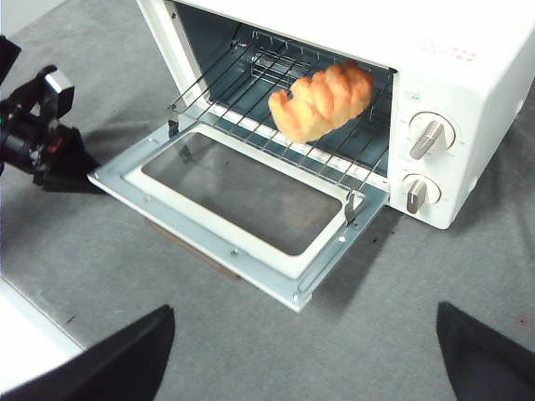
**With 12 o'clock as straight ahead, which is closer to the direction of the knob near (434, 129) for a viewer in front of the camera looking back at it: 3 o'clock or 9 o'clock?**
9 o'clock

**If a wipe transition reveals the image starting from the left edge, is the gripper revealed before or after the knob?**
before

